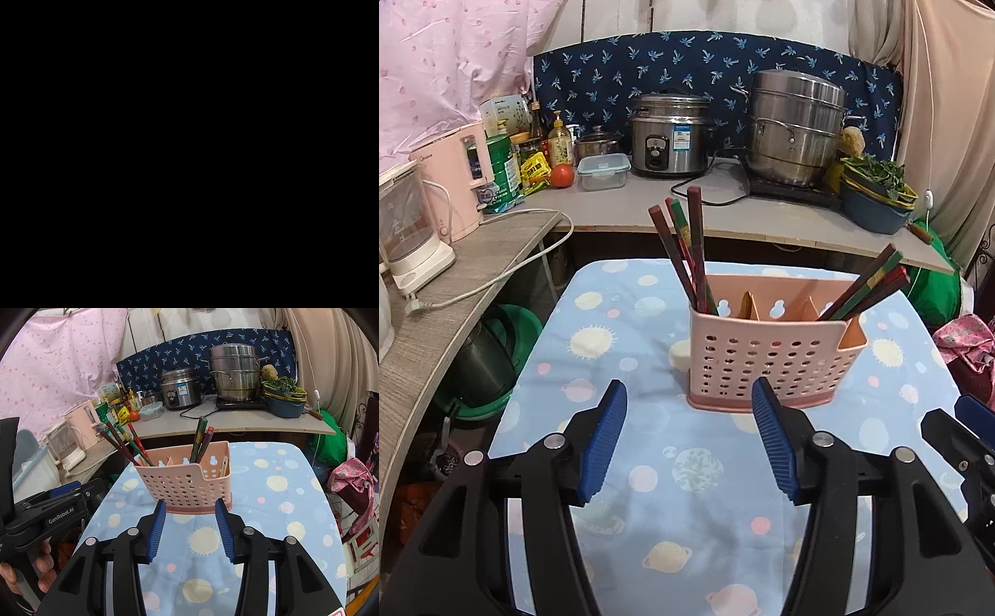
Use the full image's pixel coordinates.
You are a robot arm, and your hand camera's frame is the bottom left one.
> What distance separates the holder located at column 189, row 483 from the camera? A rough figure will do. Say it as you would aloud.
Twenty-seven centimetres.
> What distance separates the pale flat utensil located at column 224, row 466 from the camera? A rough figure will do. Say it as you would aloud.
Thirty centimetres.
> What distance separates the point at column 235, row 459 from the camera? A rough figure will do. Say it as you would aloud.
Forty-six centimetres.
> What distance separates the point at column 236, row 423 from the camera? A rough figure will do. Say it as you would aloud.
Sixty centimetres.
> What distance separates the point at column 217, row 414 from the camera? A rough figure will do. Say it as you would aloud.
Seventy-one centimetres.
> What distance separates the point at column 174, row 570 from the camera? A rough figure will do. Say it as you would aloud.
Twenty-three centimetres.
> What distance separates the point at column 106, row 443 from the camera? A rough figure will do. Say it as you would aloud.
Sixty-five centimetres.
